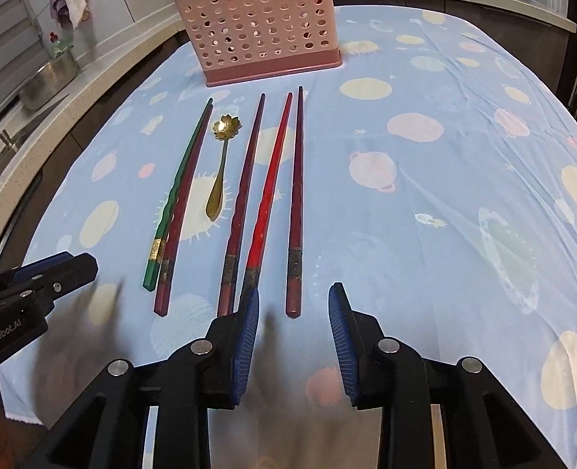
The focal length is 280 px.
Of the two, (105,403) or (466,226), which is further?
(466,226)

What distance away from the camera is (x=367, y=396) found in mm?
66

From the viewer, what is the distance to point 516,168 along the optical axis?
163mm

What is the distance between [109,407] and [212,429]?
0.087m

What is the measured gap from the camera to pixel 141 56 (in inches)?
20.73

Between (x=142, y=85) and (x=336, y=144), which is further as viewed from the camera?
(x=142, y=85)

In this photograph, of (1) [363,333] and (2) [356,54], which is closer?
(1) [363,333]

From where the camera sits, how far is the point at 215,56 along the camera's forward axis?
0.974 ft

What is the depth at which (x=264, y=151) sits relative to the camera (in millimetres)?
225

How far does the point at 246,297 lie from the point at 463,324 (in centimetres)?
11.0

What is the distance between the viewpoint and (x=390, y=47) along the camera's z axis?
12.31 inches

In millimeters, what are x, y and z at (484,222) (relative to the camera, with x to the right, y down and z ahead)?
(125, -7, 148)

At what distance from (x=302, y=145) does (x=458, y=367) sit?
0.193 m

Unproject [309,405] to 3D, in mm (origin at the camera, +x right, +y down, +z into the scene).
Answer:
(10, 82, 117)

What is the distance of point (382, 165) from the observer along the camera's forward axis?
0.191 m

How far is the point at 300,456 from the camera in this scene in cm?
10.3

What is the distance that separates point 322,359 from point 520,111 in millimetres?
303

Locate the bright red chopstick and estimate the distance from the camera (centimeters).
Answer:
(269, 187), 19.8 centimeters
